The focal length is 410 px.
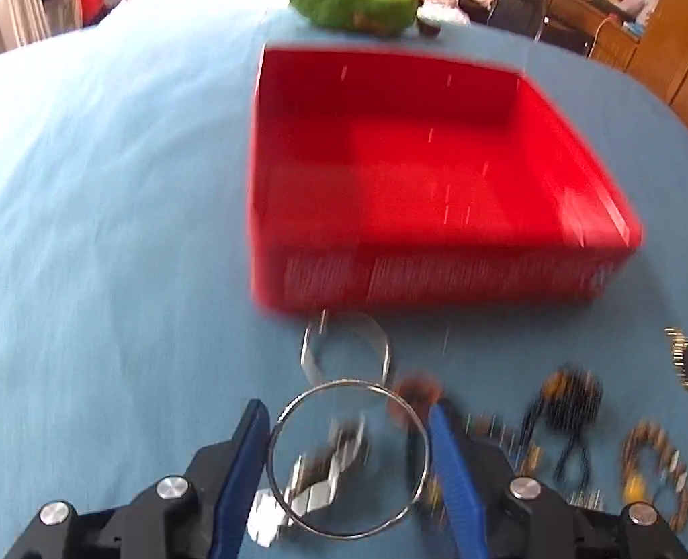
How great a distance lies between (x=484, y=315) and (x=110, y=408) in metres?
0.23

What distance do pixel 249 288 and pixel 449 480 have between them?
182 millimetres

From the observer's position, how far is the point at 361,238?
0.20 meters

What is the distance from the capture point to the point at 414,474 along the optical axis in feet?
0.62

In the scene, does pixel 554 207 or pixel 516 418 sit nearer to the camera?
pixel 516 418

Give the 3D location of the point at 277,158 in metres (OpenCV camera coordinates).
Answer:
(-0.053, -0.097, 0.317)

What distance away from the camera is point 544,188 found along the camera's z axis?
1.096 feet

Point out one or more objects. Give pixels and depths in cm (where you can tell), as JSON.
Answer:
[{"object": "thin silver bangle", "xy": [348, 461]}, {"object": "red tray", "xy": [435, 280], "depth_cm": 23.5}, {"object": "bedspread", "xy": [12, 273], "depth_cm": 22.7}, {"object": "silver watch band", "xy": [321, 482]}, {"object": "wide silver cuff", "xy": [348, 347], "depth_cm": 22.9}, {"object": "beaded bracelet", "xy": [657, 475]}]

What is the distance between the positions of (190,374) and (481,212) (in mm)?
240

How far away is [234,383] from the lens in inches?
8.16

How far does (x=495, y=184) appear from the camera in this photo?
0.34 metres

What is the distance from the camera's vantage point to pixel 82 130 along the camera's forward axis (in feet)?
1.08

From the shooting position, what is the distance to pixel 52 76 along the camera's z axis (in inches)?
16.02

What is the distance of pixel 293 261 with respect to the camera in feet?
0.68

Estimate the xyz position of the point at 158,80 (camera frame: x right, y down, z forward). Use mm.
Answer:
(-205, -224, 388)

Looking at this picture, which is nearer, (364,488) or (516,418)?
(364,488)

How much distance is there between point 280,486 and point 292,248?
11.6 cm

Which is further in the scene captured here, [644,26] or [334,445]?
[644,26]
